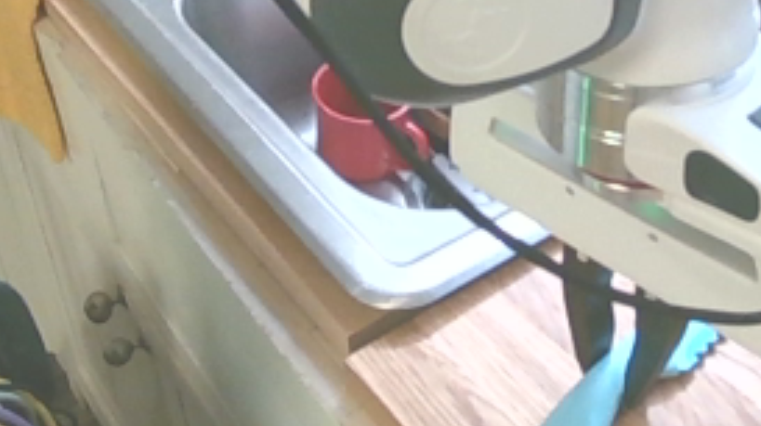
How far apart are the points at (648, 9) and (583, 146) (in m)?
0.072
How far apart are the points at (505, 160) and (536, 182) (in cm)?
1.9
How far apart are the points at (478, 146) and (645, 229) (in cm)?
9.8
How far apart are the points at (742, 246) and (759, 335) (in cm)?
4.0
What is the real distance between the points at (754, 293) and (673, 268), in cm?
3.9
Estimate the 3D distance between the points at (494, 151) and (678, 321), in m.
0.113
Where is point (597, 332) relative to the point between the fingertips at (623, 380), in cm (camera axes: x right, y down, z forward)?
-1.4, -2.6, -0.8
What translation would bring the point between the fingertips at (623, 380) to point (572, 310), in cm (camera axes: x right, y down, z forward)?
-2.7, -3.8, -1.5
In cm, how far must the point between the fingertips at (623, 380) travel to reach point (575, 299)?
5.6
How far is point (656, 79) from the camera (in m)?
0.397
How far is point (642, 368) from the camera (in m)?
0.521
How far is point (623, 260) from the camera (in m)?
0.483
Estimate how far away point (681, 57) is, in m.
0.394
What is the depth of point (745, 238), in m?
0.410
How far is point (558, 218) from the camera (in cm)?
50.4
